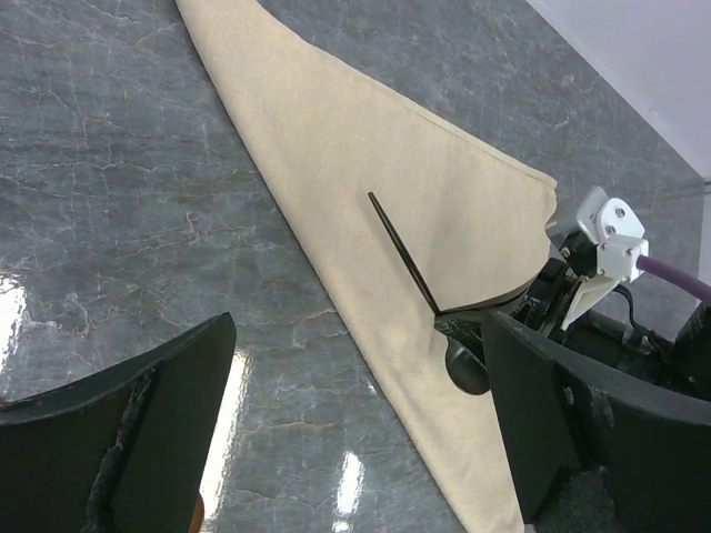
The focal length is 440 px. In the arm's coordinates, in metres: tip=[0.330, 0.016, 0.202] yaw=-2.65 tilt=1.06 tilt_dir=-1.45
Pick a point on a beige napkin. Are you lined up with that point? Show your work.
Beige napkin: pixel (329, 136)
Spot straight below the gripper: (212, 311)
Gap right in the picture ≈ 0.091 m
Gap up in the picture ≈ 0.145 m
Picture right, in the arm's axes = (cos(yaw), sin(yaw)) = (cos(-2.65), sin(-2.65)) = (-0.882, -0.472)
Picture up, in the arm's axes = (-sin(yaw), cos(yaw)) = (0.472, -0.882)
Move = gap right × picture right + gap up × picture up = 0.091 × (-0.882, -0.472) + 0.145 × (0.472, -0.882) = (-0.012, -0.171) m
Target = tip + move = (0.330, 0.016) + (-0.012, -0.171) = (0.318, -0.155) m
Distance to move = √((-0.012)² + (-0.171)²) = 0.171 m
Lined up (within 0.02 m)? 0.171 ≥ 0.02, so no
